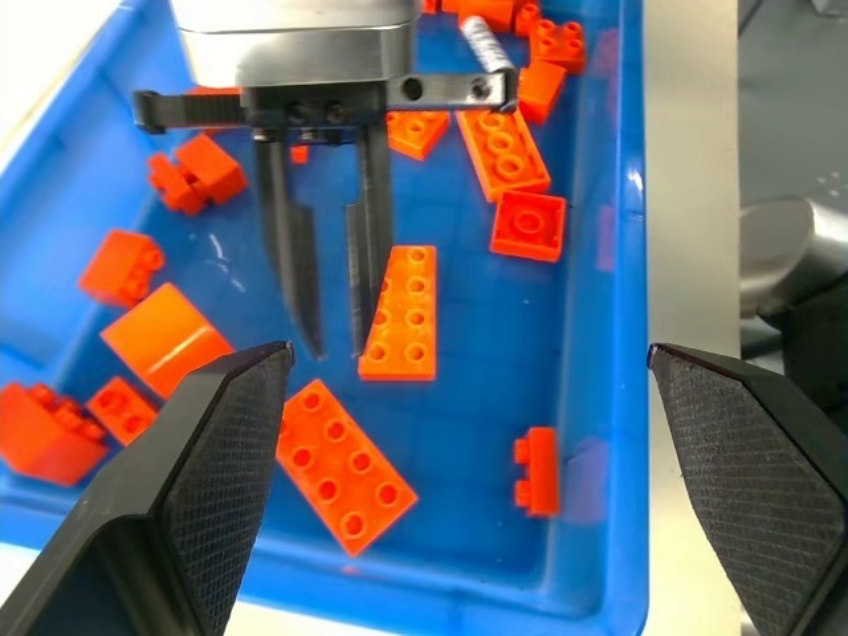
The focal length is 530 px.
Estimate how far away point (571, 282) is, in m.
0.228
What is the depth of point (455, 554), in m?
0.183
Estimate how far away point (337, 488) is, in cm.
18.2
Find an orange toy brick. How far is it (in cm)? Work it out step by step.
Pixel: (331, 460)
Opposite edges: (303, 493), (368, 439)
Span in pixels = √((368 − 303)² + (493 − 439)²) = 85 px
Actual span ≈ 2.9 cm
Distance = focal length × actual span ÷ span in pixels = 530 × 2.9 ÷ 85 = 18.1 cm
